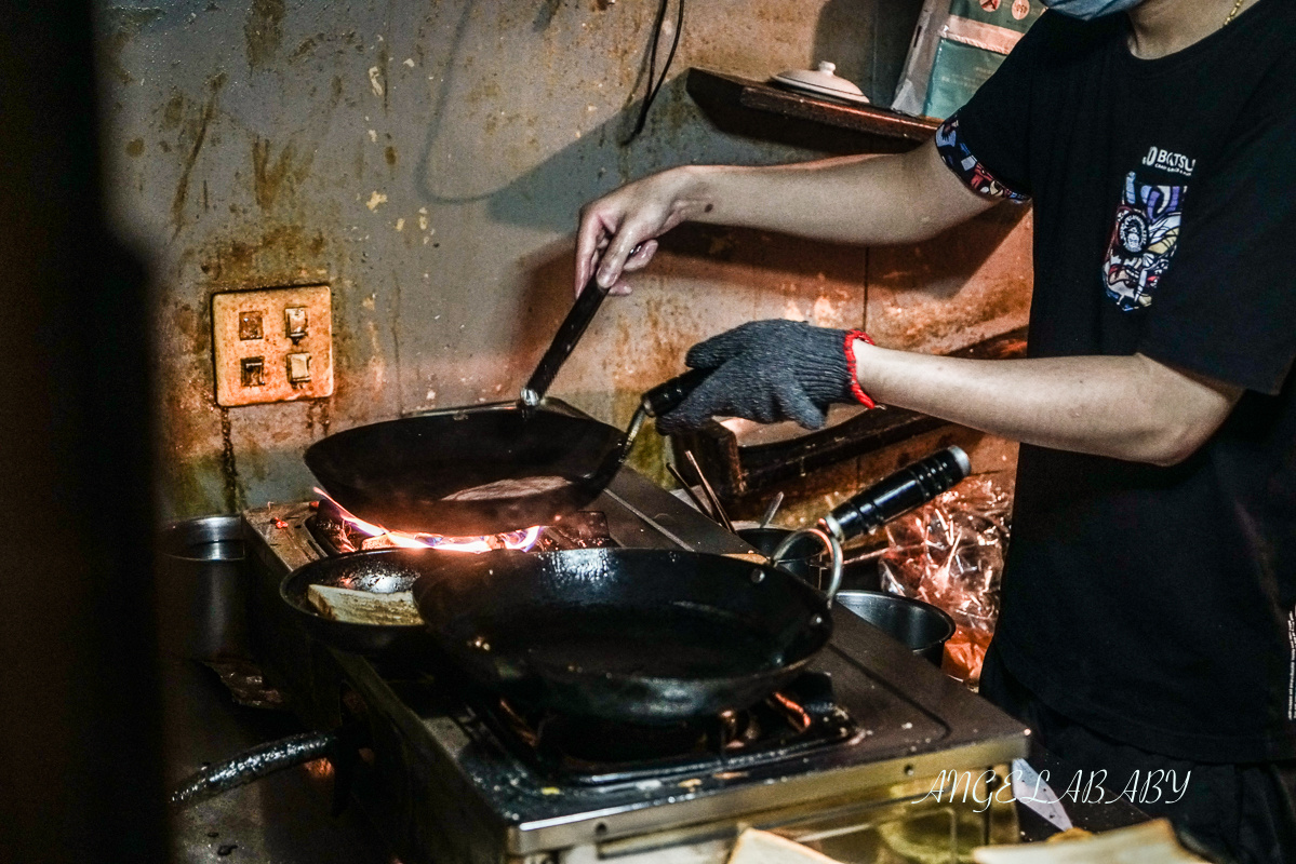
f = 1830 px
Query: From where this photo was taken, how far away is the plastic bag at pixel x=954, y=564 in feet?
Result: ~6.6 feet
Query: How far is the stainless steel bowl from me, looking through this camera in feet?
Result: ~5.9 feet
